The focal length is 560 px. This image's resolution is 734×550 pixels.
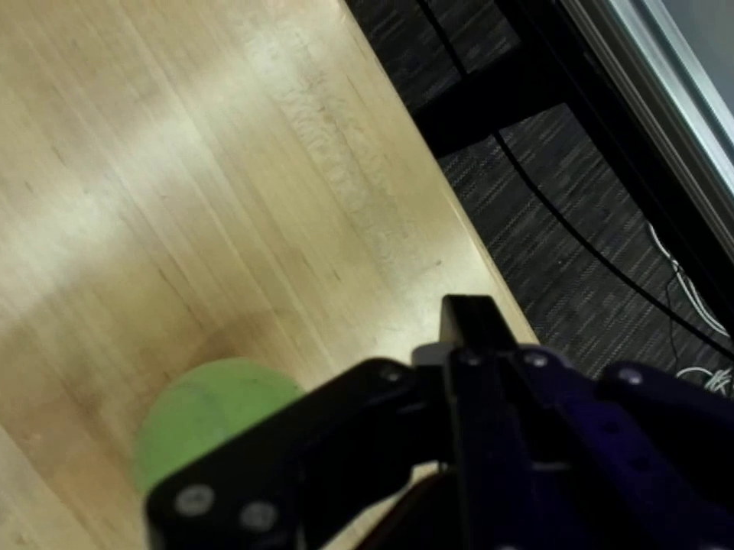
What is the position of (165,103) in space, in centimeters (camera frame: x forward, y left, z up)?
(22.2, 7.9, 6.8)

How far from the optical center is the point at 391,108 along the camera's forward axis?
0.250 m

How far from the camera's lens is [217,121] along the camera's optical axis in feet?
0.747

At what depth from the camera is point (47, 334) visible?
0.692ft

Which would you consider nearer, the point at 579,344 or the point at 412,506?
the point at 412,506

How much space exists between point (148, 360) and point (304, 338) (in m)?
0.062

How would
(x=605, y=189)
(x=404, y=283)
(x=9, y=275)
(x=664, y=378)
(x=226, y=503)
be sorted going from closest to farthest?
(x=226, y=503) → (x=664, y=378) → (x=9, y=275) → (x=404, y=283) → (x=605, y=189)

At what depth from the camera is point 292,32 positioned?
9.30 inches

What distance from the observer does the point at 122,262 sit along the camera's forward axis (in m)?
0.218

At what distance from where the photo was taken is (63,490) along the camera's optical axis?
213mm

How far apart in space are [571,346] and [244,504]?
150.6cm

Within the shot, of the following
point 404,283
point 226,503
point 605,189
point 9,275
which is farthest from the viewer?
point 605,189

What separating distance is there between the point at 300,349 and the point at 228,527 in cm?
15.8

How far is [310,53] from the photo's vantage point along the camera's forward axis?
0.782ft

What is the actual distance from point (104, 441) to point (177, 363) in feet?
0.129

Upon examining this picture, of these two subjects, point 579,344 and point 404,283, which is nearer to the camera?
point 404,283

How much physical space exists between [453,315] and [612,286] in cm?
149.5

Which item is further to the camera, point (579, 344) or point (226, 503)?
point (579, 344)

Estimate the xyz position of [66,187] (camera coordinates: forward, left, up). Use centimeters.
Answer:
(21.2, 11.3, 3.3)

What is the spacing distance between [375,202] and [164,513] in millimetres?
184

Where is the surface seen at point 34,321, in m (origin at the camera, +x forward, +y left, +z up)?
(0.210, 0.124, -0.017)

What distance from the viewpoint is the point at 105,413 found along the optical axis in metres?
0.217

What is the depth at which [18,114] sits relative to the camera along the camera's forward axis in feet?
0.680
